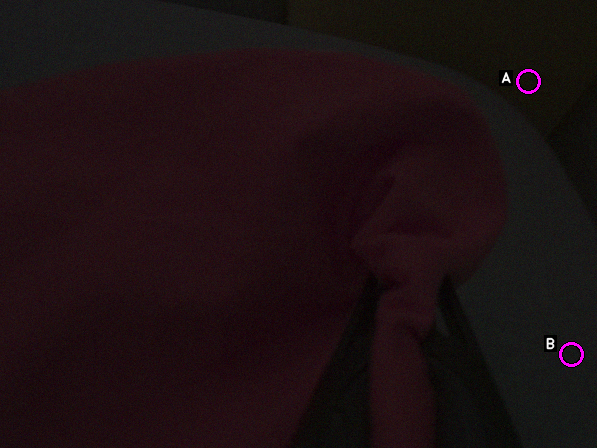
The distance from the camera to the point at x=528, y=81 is 40.4 cm.
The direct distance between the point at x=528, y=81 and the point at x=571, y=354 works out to 30.9 cm.
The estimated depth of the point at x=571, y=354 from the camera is 18.1 cm.
